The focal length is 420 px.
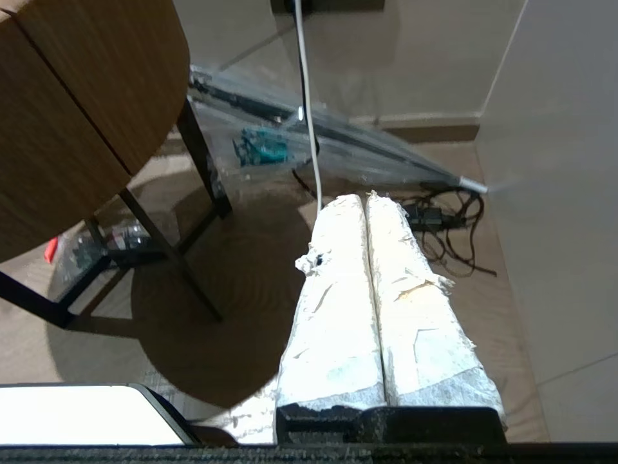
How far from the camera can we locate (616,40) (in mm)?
419

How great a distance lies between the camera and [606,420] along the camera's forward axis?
481 millimetres

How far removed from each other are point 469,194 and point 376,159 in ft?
0.679

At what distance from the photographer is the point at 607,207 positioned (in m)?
0.450

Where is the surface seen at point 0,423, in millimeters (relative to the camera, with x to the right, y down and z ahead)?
(-332, 206, 451)

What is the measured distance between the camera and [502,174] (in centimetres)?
73.2

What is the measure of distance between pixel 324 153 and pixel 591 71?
1.467 feet

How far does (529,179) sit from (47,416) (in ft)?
2.344

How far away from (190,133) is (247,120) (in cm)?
14.9

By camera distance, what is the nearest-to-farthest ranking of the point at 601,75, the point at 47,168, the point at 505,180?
the point at 47,168 < the point at 601,75 < the point at 505,180

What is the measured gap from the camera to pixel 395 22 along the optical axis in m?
0.638

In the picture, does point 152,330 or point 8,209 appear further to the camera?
point 152,330

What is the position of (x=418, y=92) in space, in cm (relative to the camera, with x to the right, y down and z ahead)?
(20.3, -26.2, 76.1)

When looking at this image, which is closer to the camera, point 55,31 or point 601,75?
point 55,31

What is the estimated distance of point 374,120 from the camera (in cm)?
82.6

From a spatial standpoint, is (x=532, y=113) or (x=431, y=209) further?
(x=431, y=209)

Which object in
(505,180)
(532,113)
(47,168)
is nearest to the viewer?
(47,168)

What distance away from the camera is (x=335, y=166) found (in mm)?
807

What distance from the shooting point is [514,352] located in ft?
2.261

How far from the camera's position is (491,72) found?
714 mm

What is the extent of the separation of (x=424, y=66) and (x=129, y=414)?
2.235ft

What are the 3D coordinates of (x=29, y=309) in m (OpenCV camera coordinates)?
(-0.458, 0.127, 0.686)

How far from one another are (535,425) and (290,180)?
0.631m
